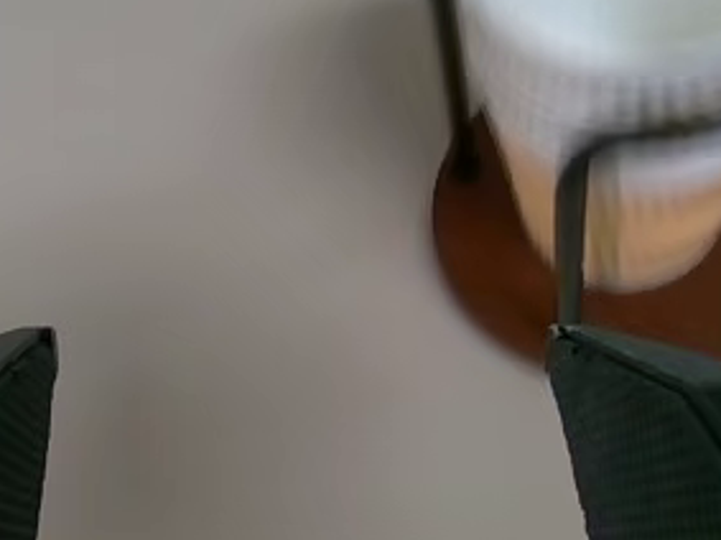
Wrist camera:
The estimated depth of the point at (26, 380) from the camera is 8.6 centimetres.
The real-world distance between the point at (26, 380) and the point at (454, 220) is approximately 23.4 centimetres.
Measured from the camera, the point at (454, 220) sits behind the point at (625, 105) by 9.9 centimetres.
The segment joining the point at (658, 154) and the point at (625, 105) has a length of 1.7 centimetres.
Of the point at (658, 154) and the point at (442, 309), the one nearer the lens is the point at (658, 154).
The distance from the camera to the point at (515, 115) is 23.2 centimetres.
